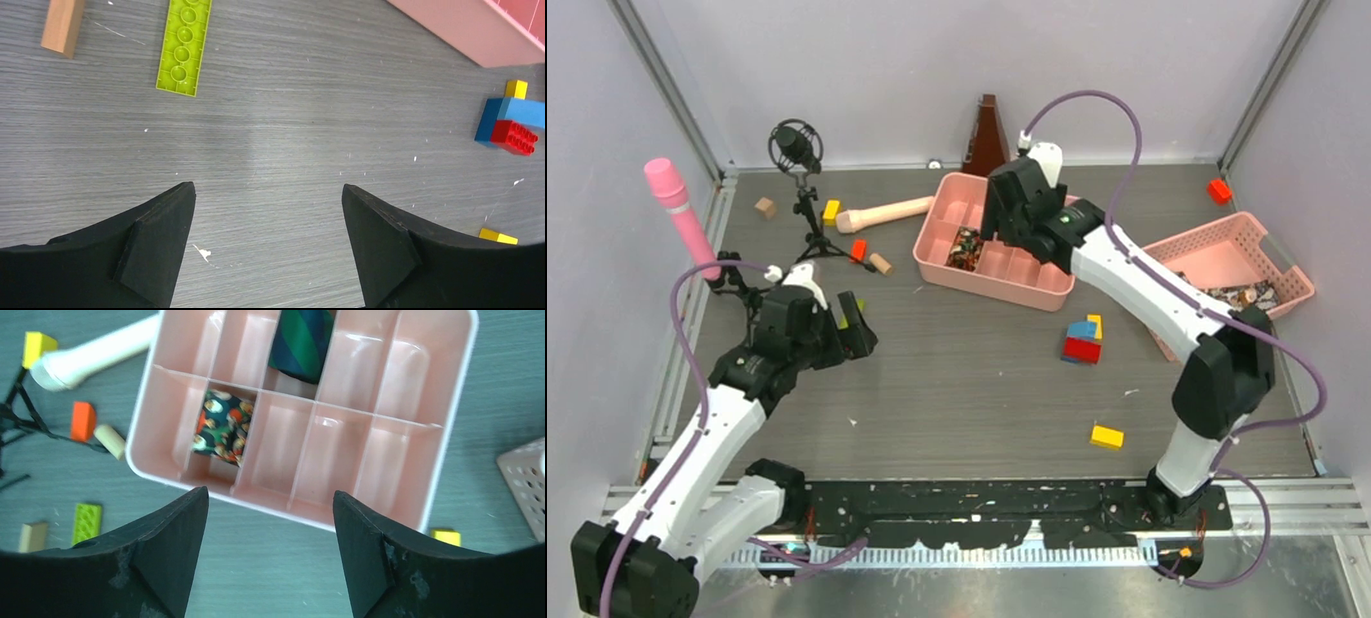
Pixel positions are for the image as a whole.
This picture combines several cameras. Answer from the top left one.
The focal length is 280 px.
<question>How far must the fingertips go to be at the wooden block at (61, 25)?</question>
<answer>approximately 17.9 centimeters</answer>
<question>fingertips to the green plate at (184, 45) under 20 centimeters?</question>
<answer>yes</answer>
